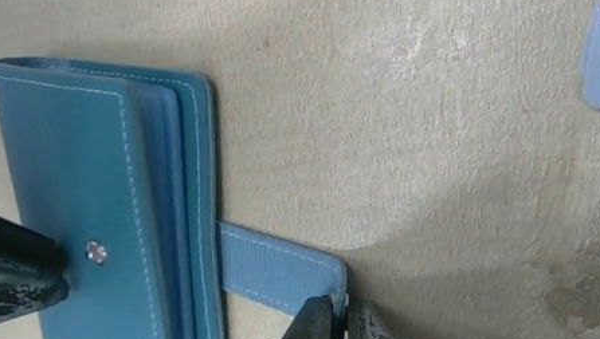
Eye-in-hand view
depth from camera for the spot at (208, 102)
(in cm)
15.8 cm from the camera.
depth from camera for the spot at (148, 172)
(in cm)
15.5 cm from the camera.
depth from camera for the spot at (329, 54)
(in cm)
13.8 cm from the camera.
depth from camera for the spot at (418, 322)
(in cm)
14.0 cm from the camera.
depth from camera for the spot at (12, 300)
(in cm)
17.0 cm from the camera.
depth from camera for the spot at (180, 228)
(in cm)
16.4 cm from the camera.
Please tell me the depth of the spot at (12, 66) as seen from the camera. (in cm)
It's roughly 18.0 cm from the lens.
